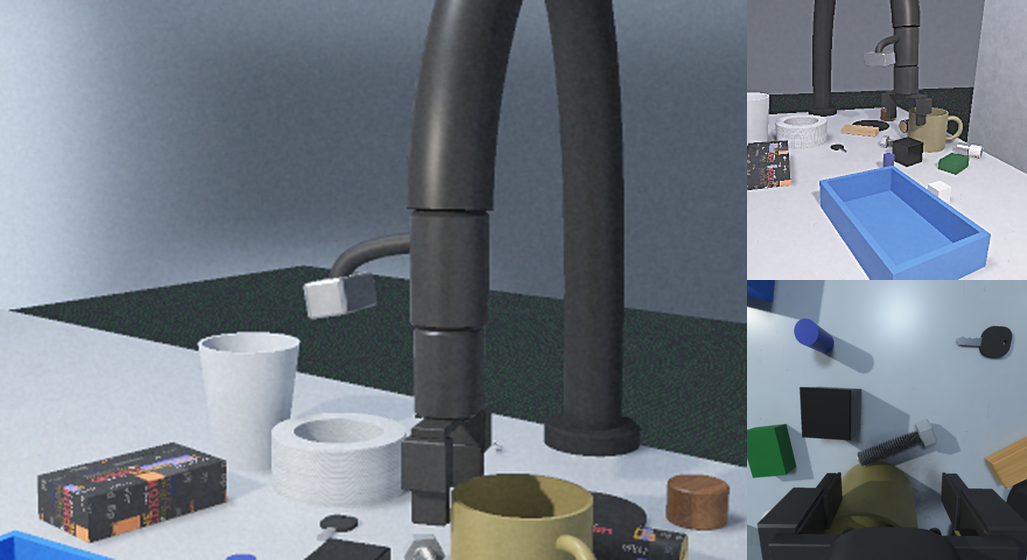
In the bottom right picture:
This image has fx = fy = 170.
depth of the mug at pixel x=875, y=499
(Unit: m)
Looks like 0.130 m.
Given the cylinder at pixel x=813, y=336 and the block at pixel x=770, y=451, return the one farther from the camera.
The more distant is the block.
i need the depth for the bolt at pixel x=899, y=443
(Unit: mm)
Depth: 172 mm.
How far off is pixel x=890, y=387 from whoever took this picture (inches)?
I'd say 7.0 in.
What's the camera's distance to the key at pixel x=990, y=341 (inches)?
Maybe 6.4 in.
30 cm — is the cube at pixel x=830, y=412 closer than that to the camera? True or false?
True
